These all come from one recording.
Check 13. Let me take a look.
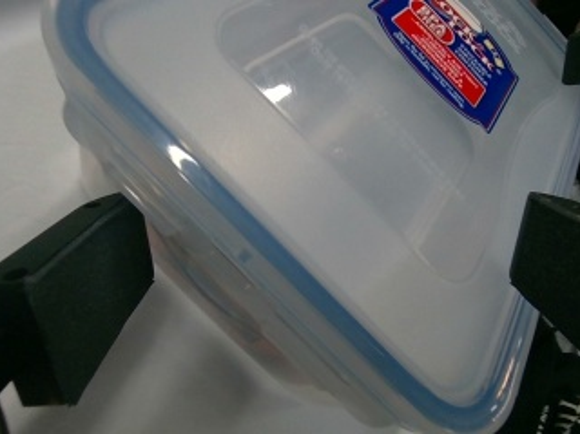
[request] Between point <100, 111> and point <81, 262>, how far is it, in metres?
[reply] 0.030 m
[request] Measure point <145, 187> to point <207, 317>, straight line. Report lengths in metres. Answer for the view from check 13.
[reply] 0.061 m
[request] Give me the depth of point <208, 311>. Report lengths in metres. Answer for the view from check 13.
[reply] 0.128 m
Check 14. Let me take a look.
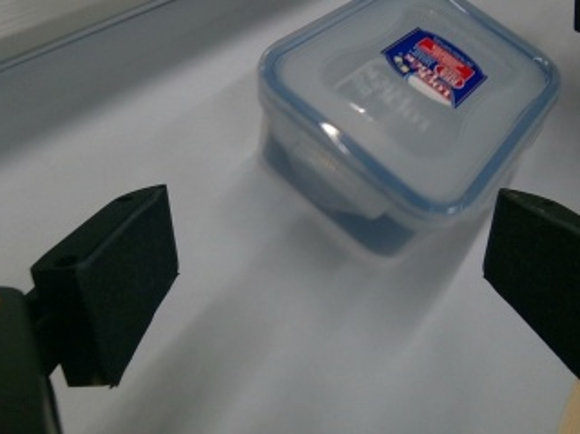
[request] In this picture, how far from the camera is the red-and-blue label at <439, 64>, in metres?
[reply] 0.153 m
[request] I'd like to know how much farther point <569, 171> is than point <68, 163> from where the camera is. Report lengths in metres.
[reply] 0.062 m
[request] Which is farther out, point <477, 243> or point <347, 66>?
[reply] point <477, 243>
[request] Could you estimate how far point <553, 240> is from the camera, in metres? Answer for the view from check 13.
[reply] 0.082 m
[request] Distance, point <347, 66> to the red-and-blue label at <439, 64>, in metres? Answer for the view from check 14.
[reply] 0.040 m
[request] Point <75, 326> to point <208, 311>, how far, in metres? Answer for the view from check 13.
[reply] 0.063 m
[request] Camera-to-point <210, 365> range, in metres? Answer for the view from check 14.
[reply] 0.133 m
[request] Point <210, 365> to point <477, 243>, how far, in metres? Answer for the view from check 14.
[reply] 0.131 m
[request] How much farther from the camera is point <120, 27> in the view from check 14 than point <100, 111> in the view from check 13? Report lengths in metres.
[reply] 0.126 m
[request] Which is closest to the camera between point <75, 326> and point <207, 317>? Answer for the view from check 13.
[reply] point <75, 326>
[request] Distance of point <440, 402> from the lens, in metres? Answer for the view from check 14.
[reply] 0.141 m
